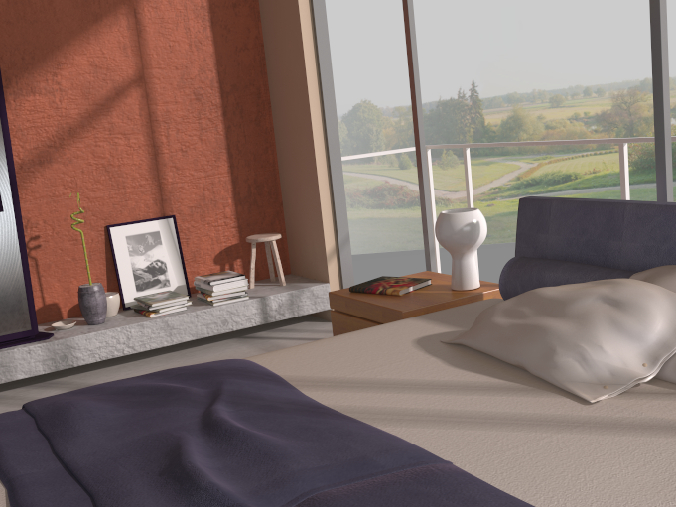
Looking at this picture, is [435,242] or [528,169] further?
[528,169]

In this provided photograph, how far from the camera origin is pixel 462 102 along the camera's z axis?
72.3 feet

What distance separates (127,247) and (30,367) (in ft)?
3.57

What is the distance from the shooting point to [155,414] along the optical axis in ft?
8.04

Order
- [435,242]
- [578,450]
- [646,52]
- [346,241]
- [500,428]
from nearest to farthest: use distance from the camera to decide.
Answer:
[578,450]
[500,428]
[346,241]
[435,242]
[646,52]

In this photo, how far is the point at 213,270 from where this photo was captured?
606 cm

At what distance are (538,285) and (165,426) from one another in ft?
4.94

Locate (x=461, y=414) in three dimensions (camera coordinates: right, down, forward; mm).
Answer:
(321, 420, 2284)

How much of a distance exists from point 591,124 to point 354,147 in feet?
19.2

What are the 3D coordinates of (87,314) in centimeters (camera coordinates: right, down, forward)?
(-150, 36, 527)

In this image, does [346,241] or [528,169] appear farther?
[528,169]

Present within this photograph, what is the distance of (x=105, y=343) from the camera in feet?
16.9

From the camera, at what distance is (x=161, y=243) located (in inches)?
229

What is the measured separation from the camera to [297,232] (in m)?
6.14

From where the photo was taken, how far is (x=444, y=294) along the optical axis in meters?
3.76

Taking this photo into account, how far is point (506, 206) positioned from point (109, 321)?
1791cm

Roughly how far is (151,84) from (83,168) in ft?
2.30

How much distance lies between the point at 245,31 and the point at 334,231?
1503mm

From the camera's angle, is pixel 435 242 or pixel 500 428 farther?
pixel 435 242

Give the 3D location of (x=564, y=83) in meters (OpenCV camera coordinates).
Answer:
(5.50, -4.12, 21.54)

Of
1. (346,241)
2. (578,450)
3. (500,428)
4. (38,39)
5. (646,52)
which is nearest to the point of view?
(578,450)

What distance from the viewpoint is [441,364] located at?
2738mm

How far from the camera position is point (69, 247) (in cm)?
557
